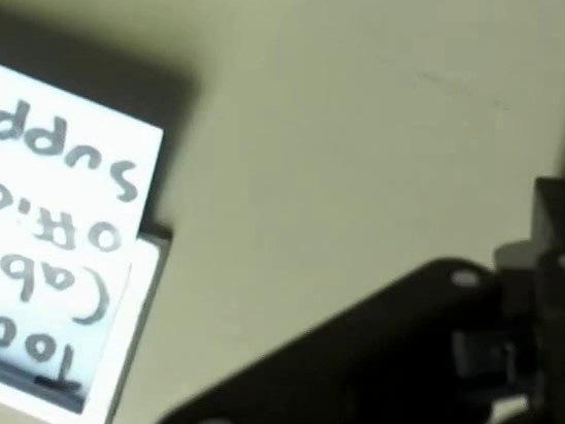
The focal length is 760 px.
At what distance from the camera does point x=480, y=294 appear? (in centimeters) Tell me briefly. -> The distance between the lens and point x=480, y=294 is 11.5 centimeters.
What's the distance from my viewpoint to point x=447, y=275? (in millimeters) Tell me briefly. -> Point x=447, y=275 has a depth from the camera of 117 millimeters.
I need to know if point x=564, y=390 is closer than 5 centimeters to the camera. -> No
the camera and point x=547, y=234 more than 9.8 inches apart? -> No
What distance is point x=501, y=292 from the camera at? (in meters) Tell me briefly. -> The depth of point x=501, y=292 is 0.120 meters.
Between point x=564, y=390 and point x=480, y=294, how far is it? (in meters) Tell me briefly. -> The 3D distance between point x=480, y=294 and point x=564, y=390 comes to 0.030 meters.
